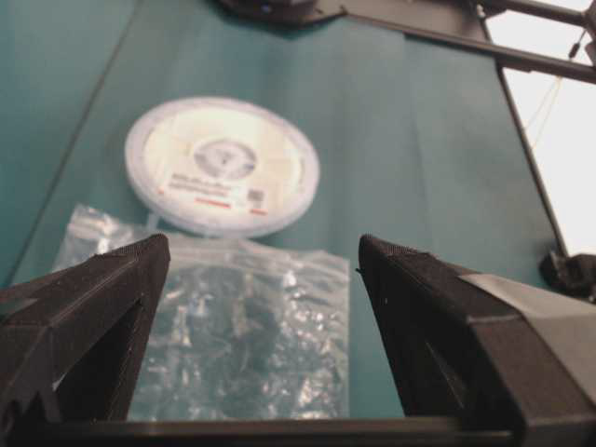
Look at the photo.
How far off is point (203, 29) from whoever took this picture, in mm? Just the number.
649
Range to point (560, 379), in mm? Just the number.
76
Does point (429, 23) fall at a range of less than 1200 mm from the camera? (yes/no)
yes
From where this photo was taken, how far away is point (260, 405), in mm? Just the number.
373
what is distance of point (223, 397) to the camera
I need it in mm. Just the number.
371
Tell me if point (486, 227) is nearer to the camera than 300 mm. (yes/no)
no
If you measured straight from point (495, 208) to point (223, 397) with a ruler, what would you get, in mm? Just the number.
316
